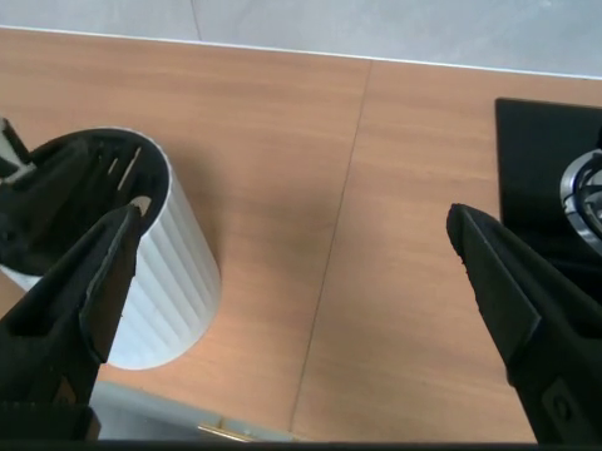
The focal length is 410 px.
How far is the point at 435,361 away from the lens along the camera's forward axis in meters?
0.424

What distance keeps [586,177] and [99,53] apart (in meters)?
0.813

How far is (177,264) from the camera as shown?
1.079ft

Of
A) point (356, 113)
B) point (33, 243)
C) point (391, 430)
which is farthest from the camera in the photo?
point (356, 113)

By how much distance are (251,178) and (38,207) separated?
334 mm

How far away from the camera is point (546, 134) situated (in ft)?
1.929

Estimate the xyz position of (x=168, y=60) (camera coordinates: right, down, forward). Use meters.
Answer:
(-0.242, -0.302, 0.729)

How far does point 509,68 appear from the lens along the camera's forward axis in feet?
2.243

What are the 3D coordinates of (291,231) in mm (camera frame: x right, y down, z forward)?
(-13, 7, 520)

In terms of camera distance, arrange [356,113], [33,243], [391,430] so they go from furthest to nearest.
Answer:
[356,113]
[391,430]
[33,243]

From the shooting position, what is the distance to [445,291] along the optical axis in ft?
1.530

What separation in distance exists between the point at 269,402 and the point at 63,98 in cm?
63.9

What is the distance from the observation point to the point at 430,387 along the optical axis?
41.0 centimetres

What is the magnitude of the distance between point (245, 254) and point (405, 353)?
0.699 feet

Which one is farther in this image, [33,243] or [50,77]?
[50,77]

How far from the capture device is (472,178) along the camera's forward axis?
1.834 feet

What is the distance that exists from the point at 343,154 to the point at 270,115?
0.140 meters

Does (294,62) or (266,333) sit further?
(294,62)

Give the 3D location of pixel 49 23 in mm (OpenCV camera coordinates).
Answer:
(-513, -414, 789)

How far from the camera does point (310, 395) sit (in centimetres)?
41.0

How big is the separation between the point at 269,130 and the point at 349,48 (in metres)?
0.223

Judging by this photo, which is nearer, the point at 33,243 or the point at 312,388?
the point at 33,243

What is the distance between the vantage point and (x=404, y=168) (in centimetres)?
57.4
